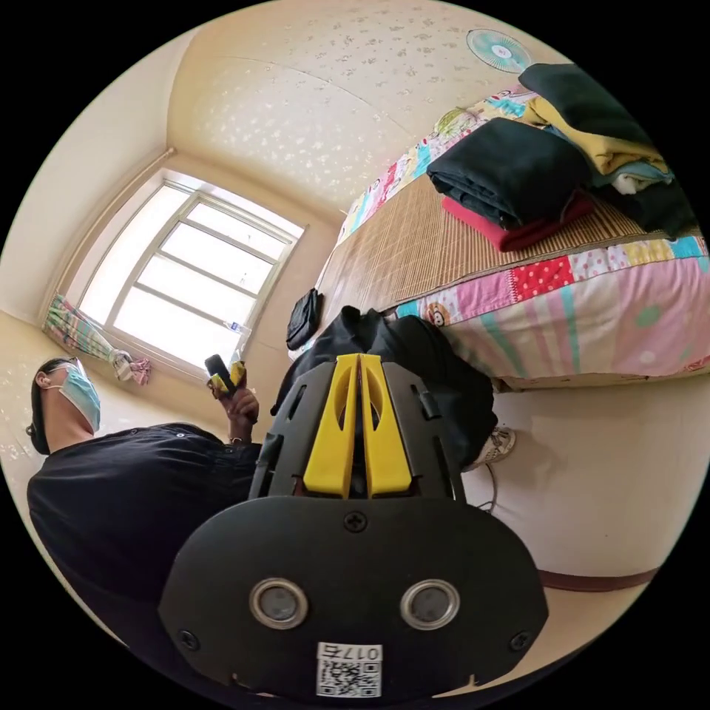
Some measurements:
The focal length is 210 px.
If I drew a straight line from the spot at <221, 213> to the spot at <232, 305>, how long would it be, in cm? 110.8 cm
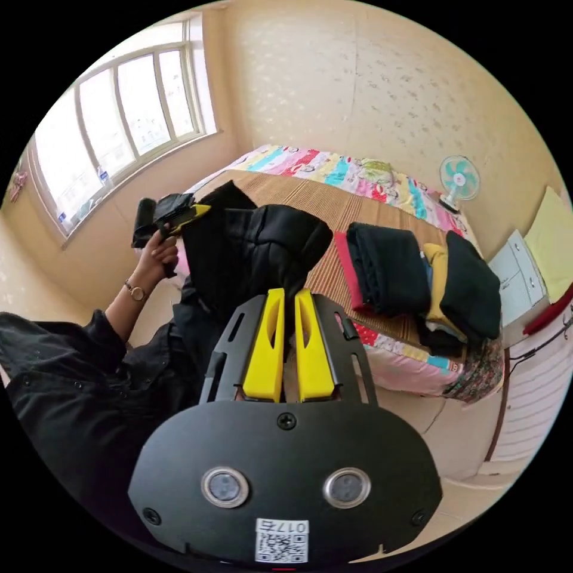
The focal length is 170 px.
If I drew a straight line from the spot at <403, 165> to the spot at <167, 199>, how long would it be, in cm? 178.6 cm
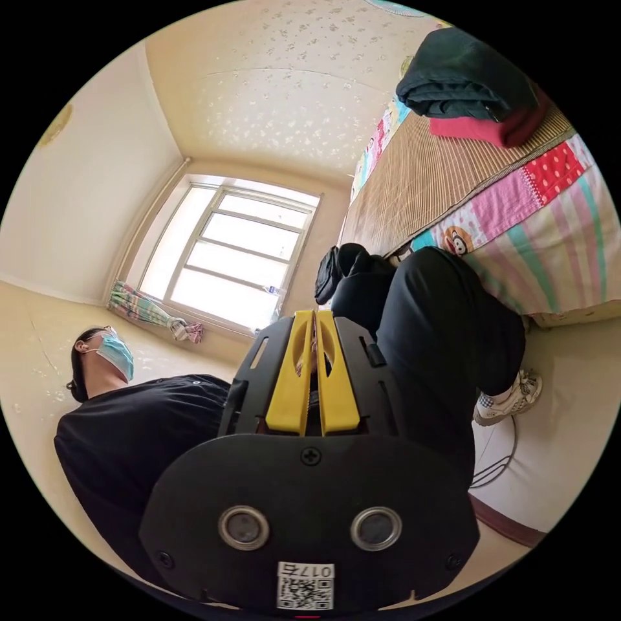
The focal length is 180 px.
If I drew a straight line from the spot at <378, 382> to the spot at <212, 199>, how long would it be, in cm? 271.8 cm
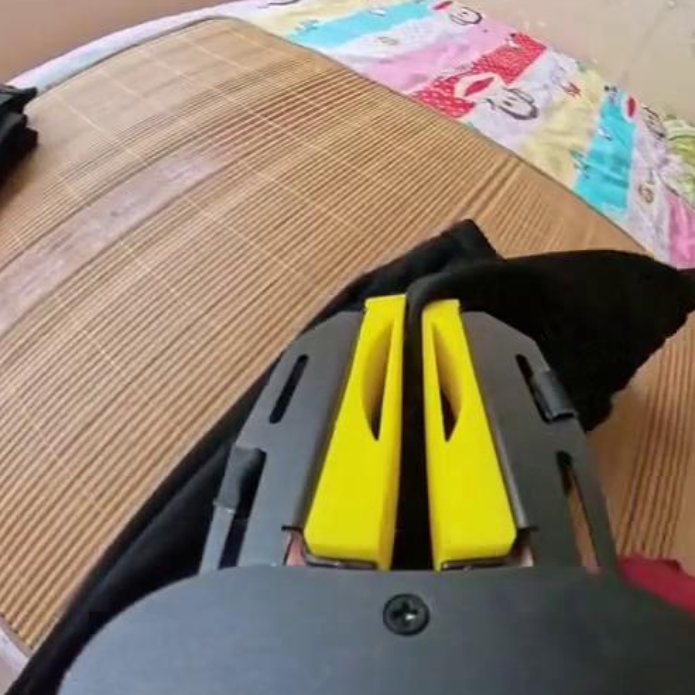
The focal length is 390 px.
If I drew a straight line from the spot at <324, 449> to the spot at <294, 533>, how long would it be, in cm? 1.7 cm
